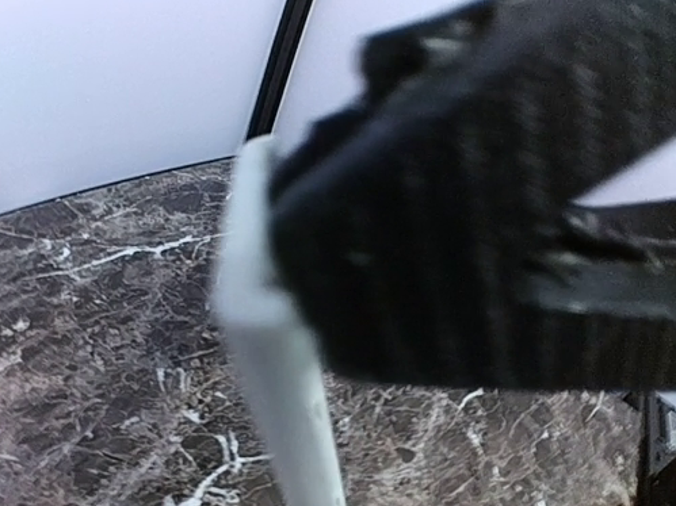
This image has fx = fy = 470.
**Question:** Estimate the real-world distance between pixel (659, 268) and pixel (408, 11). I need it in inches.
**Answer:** Roughly 26.6 in in a straight line.

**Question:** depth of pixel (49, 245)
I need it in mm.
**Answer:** About 405 mm from the camera.

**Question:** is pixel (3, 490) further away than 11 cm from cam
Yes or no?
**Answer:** yes

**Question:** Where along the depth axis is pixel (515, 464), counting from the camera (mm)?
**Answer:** Its depth is about 368 mm.

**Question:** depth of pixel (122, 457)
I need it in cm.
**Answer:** That's 26.2 cm.

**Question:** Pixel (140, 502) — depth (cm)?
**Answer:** Close to 24.1 cm.

